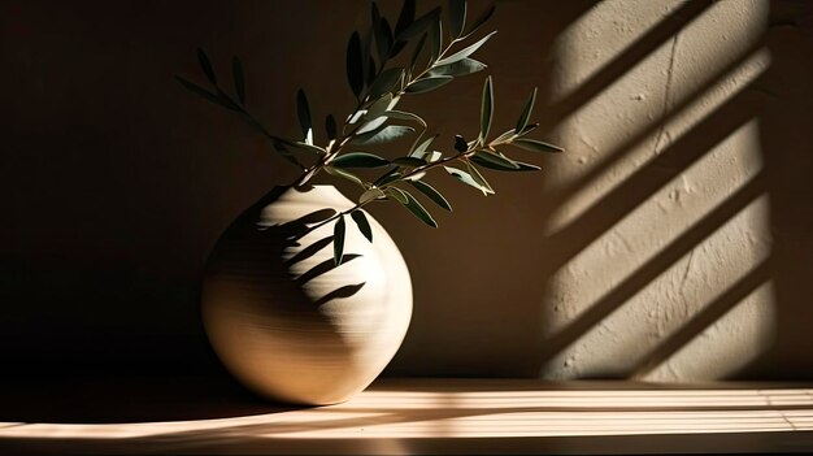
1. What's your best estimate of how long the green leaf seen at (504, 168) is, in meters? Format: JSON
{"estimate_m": 0.06}
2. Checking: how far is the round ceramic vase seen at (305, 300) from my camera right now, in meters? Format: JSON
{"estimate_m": 1.17}
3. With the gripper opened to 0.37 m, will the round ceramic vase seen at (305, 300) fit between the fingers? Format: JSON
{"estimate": true}
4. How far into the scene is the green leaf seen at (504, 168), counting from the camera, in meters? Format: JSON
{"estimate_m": 1.24}
